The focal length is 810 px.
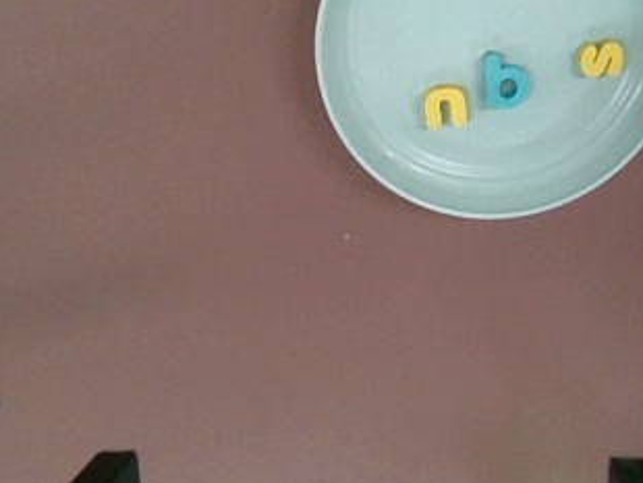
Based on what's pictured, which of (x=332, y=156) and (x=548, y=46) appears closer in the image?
(x=548, y=46)

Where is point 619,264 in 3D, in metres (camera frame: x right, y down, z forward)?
(0.192, 0.015, 0.501)

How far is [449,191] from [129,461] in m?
0.331

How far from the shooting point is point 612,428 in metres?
0.572

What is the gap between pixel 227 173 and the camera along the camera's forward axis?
475 mm

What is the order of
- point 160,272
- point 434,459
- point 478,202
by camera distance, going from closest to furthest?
point 478,202
point 160,272
point 434,459

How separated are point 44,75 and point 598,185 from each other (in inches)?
12.20

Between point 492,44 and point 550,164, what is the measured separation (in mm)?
81

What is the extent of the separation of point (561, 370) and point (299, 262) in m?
0.198

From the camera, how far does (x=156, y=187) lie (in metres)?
0.480

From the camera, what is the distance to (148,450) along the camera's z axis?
22.97 inches

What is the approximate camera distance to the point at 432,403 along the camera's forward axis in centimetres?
56.1

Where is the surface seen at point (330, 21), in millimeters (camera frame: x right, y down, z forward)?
(5, -112, 406)

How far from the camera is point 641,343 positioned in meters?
0.533

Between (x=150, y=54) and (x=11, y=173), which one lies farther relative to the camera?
(x=11, y=173)

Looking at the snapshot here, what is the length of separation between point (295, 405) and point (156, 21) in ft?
0.892

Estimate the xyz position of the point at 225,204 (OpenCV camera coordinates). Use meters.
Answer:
(-0.055, -0.023, 0.485)

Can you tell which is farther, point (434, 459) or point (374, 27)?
point (434, 459)

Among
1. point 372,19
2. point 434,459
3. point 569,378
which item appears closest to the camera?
point 372,19

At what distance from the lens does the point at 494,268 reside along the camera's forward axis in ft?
1.656

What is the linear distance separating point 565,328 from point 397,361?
0.377 ft

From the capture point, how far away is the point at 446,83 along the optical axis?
1.437 ft

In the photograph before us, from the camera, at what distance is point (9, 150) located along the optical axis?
1.544 feet
